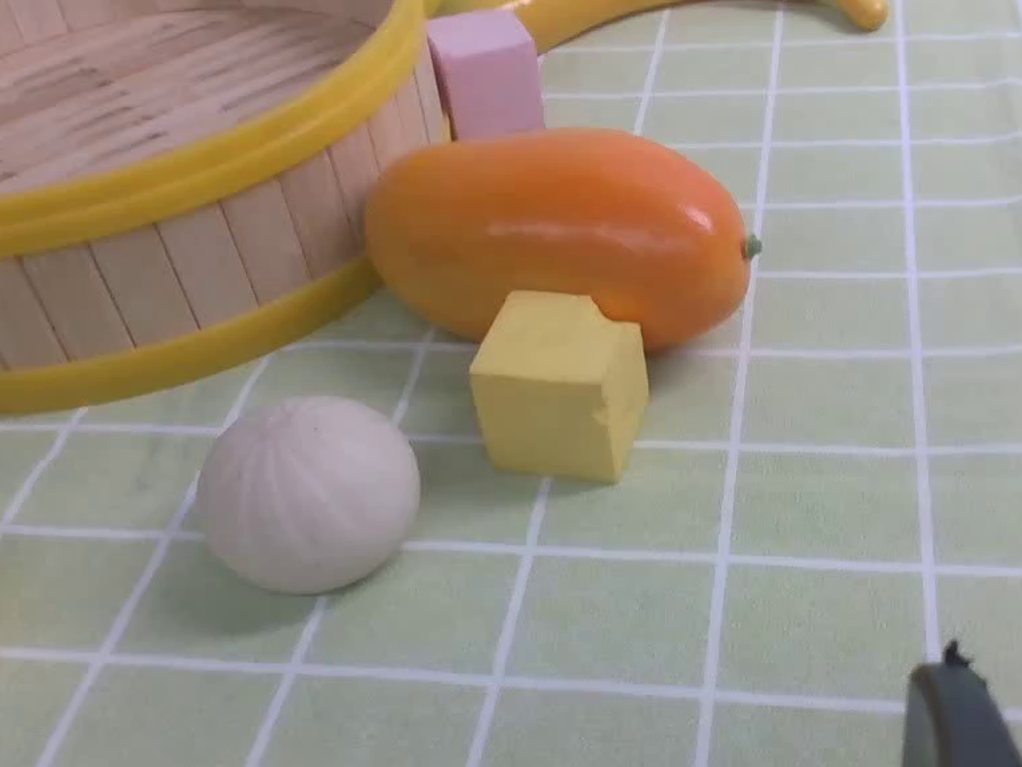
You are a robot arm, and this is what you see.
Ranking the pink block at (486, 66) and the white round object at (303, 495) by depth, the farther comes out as the pink block.
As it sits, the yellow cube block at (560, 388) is four centimetres tall.
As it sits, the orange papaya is six centimetres tall.
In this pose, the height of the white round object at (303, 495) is four centimetres.
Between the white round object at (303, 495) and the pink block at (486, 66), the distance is twenty-one centimetres.
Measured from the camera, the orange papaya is thirty-one centimetres away.
